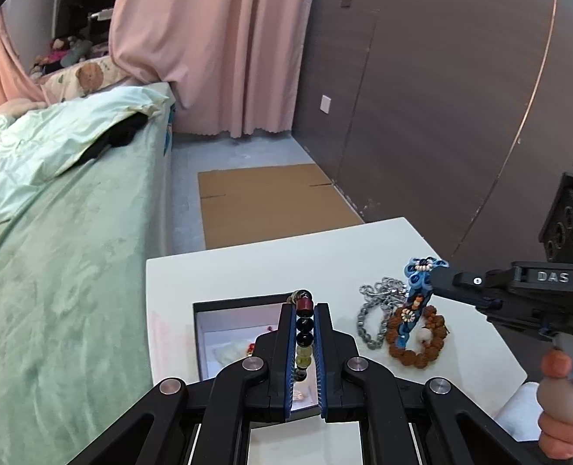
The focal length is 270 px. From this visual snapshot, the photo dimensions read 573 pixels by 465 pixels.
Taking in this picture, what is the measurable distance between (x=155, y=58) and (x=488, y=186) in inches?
63.89

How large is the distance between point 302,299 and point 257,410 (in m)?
0.065

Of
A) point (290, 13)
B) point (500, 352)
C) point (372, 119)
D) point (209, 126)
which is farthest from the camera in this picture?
point (209, 126)

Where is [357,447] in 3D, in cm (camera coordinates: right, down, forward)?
(6.6, 20.9, 19.2)

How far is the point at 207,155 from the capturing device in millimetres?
1541

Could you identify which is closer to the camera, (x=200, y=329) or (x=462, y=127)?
(x=200, y=329)

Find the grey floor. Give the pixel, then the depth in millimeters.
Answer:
(257, 148), 1669 millimeters

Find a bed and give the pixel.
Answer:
[39,288]

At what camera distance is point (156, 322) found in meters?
0.276

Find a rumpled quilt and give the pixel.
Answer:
[31,157]

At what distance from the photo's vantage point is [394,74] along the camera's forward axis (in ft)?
2.755

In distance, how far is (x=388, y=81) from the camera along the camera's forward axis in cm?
87.9

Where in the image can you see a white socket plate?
(325, 104)

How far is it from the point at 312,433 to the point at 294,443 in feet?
0.068

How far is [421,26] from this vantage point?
25.14 inches

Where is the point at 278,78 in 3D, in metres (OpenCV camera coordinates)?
(-0.059, -0.957, 1.472)

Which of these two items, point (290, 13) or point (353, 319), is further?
point (290, 13)

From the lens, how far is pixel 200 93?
4.553ft

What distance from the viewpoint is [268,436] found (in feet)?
0.654

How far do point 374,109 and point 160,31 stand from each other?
1.193 m

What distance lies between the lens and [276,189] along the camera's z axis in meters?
1.326

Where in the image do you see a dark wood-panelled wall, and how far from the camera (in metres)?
[453, 83], 0.612 metres
